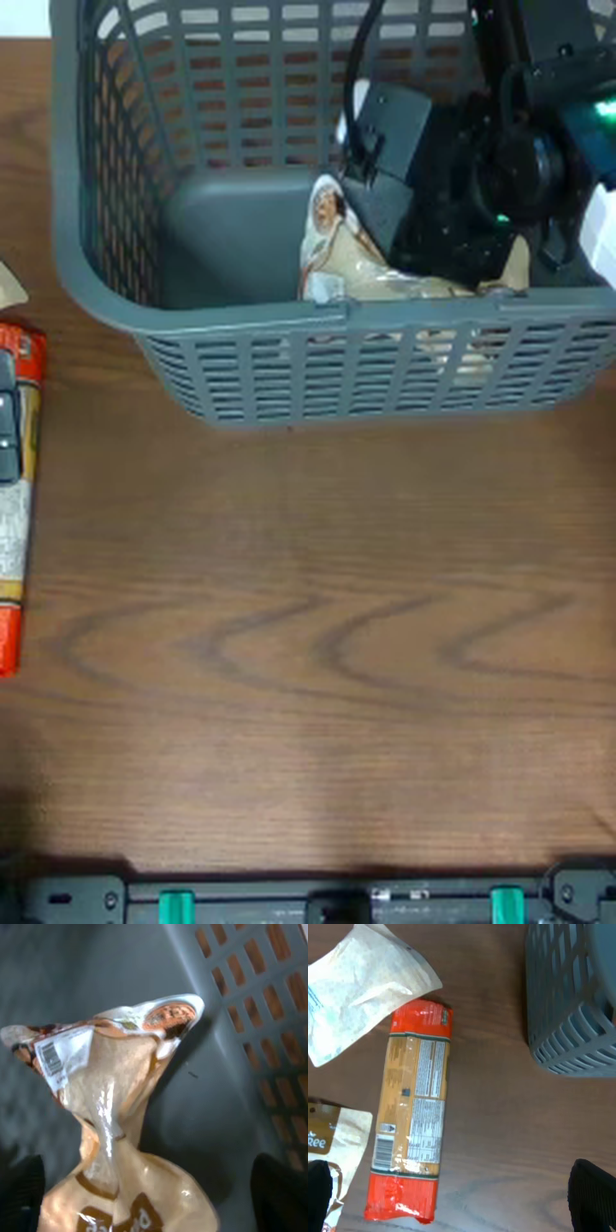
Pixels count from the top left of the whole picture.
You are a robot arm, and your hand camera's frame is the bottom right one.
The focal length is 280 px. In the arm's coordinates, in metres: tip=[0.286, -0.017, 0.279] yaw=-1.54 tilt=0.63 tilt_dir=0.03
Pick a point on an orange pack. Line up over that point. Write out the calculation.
Orange pack: pixel (414, 1108)
Going straight down, the gripper lands at: (440, 1139)
Offset right in the picture ≈ -0.034 m
Offset up in the picture ≈ 0.039 m
Picture right, in the arm's axes = (cos(yaw), sin(yaw)) = (cos(-1.54), sin(-1.54)) = (0.031, -1.000)
Picture up, in the arm's axes = (-sin(yaw), cos(yaw)) = (1.000, 0.031)
Move = offset right × picture right + offset up × picture up = -0.034 × (0.031, -1.000) + 0.039 × (1.000, 0.031) = (0.038, 0.035) m
New position = tip + move = (0.286, -0.017) + (0.038, 0.035) = (0.324, 0.018) m
Distance to move = √(0.038² + 0.035²) = 0.052 m
Lined up already (within 0.02 m)? 0.052 ≥ 0.02, so no
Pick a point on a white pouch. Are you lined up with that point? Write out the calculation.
White pouch: pixel (355, 987)
Going straight down, the gripper lands at: (440, 1139)
Offset right in the picture ≈ -0.118 m
Offset up in the picture ≈ 0.202 m
Picture right, in the arm's axes = (cos(yaw), sin(yaw)) = (cos(-1.54), sin(-1.54)) = (0.031, -1.000)
Picture up, in the arm's axes = (-sin(yaw), cos(yaw)) = (1.000, 0.031)
Move = offset right × picture right + offset up × picture up = -0.118 × (0.031, -1.000) + 0.202 × (1.000, 0.031) = (0.198, 0.124) m
New position = tip + move = (0.286, -0.017) + (0.198, 0.124) = (0.484, 0.107) m
Distance to move = √(0.198² + 0.124²) = 0.234 m
Lined up (within 0.02 m)? 0.234 ≥ 0.02, so no
